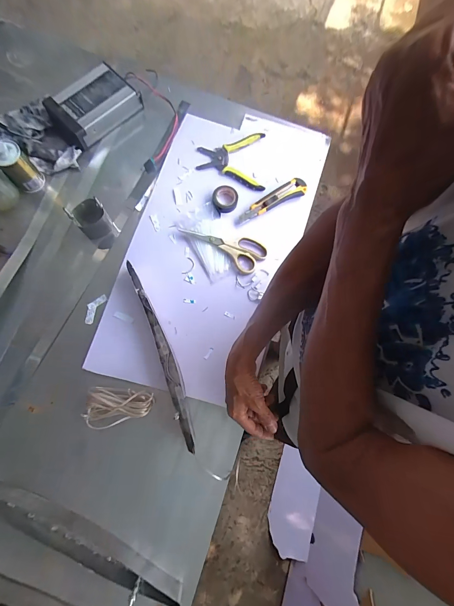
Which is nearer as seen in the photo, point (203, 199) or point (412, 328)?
point (412, 328)

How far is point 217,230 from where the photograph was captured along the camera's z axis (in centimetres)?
60.1

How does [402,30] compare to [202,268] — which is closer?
[202,268]

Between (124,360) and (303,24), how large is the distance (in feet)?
7.306

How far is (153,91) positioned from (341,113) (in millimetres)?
1422

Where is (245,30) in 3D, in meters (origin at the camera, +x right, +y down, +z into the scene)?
(0.120, -1.736, 1.809)

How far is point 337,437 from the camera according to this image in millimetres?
237

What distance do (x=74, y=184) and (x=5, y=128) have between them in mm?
177

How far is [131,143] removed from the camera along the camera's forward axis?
2.279ft

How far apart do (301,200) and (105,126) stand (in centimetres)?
47.4

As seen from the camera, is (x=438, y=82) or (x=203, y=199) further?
(x=203, y=199)

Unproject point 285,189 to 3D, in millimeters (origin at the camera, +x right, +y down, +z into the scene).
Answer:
(128, -249, 621)

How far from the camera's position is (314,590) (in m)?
1.012

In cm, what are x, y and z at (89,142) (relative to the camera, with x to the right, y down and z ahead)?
(-31.1, -36.2, 64.3)

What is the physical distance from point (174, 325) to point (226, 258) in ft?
0.568

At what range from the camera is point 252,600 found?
1.118 m

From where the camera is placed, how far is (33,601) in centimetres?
44.0

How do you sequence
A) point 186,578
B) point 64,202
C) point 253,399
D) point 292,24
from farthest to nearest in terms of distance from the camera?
point 292,24 > point 64,202 > point 186,578 > point 253,399

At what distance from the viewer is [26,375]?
570 millimetres

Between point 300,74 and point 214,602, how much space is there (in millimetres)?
2658

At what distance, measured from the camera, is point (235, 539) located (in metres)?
1.157

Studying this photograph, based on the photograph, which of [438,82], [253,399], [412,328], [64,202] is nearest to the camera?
[438,82]

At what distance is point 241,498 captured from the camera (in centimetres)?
118.7
